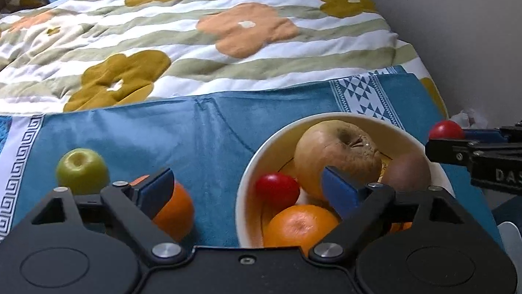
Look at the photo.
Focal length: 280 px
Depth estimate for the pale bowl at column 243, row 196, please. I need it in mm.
203
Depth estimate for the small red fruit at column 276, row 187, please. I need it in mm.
213
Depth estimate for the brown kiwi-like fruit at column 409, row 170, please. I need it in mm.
208
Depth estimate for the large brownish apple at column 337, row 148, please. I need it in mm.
193
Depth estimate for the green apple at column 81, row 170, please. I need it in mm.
205
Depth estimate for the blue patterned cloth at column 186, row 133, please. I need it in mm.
289
